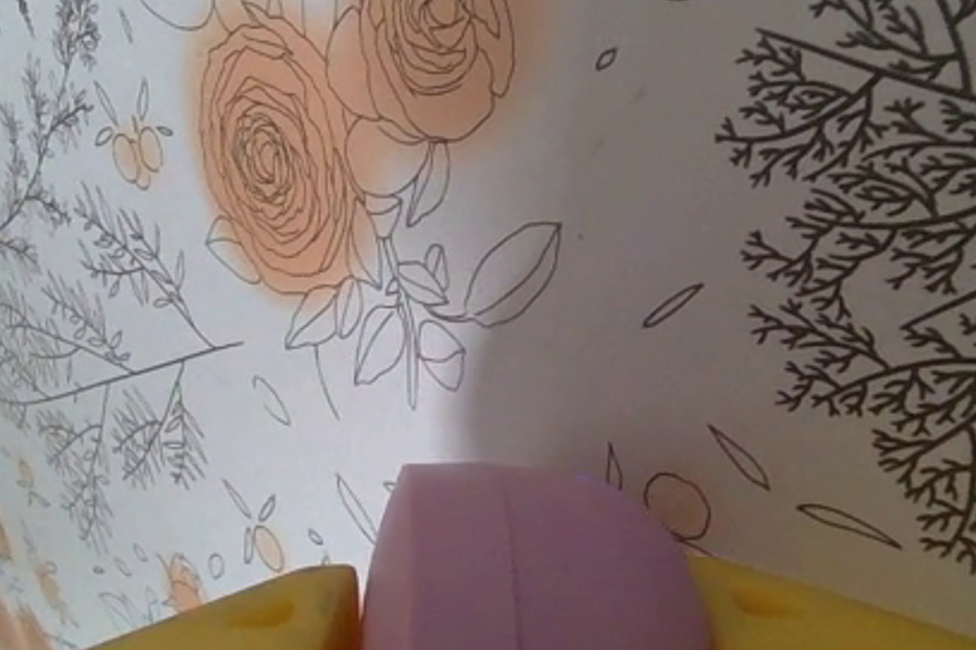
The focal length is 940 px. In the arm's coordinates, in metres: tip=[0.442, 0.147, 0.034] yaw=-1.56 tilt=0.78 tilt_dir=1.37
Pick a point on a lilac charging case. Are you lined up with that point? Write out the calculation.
Lilac charging case: at (532, 646)
Spot straight below the gripper: (637, 519)
Error right in the picture ≈ 0.014 m (measured in the arm's xy plane; from this camera angle, the point appears left of the landing spot)
Error up in the picture ≈ 0.012 m (measured in the arm's xy plane; from this camera angle, the point appears below the landing spot)
Picture right, in the arm's axes = (cos(yaw), sin(yaw)) = (cos(-1.56), sin(-1.56)) = (0.011, -1.000)
Picture up, in the arm's axes = (-sin(yaw), cos(yaw)) = (1.000, 0.011)
Move = error right · picture right + error up · picture up = 0.014 · (0.011, -1.000) + 0.012 · (1.000, 0.011) = (0.012, -0.014) m
New position = tip + move = (0.442, 0.147) + (0.012, -0.014) = (0.454, 0.133) m
Distance to move = √(0.012² + (-0.014)²) = 0.018 m
Lined up (within 0.02 m)? 0.018 < 0.02, so yes
